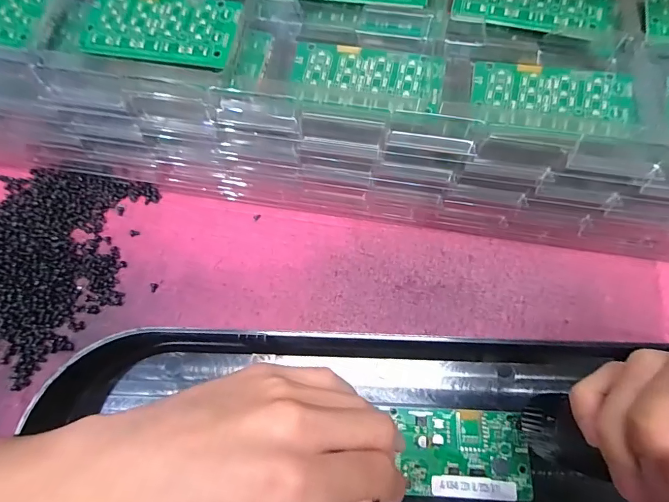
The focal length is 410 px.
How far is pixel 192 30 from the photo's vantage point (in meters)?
0.245

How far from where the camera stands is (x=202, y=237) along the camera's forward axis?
0.300 meters

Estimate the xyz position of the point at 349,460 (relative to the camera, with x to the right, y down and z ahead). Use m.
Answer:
(0.006, 0.085, 0.165)

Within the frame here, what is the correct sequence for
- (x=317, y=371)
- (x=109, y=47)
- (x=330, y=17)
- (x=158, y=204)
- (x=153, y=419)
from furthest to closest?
(x=158, y=204) → (x=330, y=17) → (x=109, y=47) → (x=317, y=371) → (x=153, y=419)

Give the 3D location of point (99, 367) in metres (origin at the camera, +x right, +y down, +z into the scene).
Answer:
(-0.149, 0.074, 0.254)

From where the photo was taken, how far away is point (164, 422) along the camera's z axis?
17.3cm

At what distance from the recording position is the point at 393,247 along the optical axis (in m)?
0.302

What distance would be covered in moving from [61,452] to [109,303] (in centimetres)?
12.7

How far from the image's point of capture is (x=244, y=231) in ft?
0.996

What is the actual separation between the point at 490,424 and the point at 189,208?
10.12 inches

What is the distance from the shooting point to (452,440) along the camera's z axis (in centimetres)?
24.9

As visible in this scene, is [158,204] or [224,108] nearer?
[224,108]

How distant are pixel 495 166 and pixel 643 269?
144mm

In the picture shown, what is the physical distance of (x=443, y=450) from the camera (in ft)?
0.809

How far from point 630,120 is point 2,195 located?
0.434 meters

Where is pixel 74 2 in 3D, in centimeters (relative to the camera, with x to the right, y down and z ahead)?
(-16.8, -16.0, 25.8)

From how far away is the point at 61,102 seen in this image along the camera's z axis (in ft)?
0.774

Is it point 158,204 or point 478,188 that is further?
point 158,204

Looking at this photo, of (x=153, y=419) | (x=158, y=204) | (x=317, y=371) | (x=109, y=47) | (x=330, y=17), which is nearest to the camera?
(x=153, y=419)

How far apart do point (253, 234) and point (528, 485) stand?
9.41 inches

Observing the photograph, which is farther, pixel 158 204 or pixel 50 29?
pixel 158 204

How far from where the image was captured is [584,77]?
0.829 feet

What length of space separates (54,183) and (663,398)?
1.243ft
